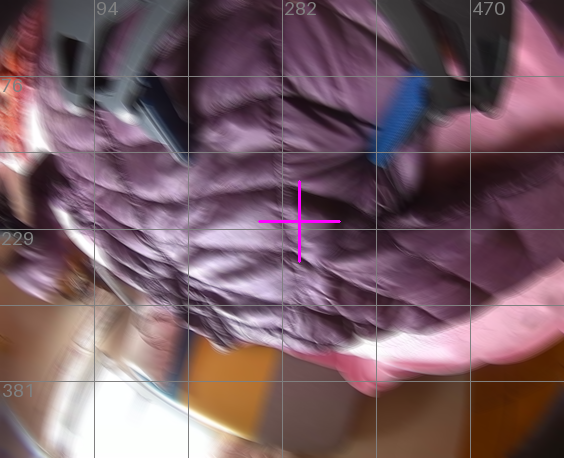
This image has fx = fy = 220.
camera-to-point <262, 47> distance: 7.4 centimeters.
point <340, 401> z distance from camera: 64.9 centimeters.
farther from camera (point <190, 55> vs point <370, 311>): Point <370, 311>.
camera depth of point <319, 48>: 6.9 centimeters.
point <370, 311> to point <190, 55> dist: 21.2 centimeters.
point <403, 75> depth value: 6.4 centimeters.
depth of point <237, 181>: 12.3 centimeters.
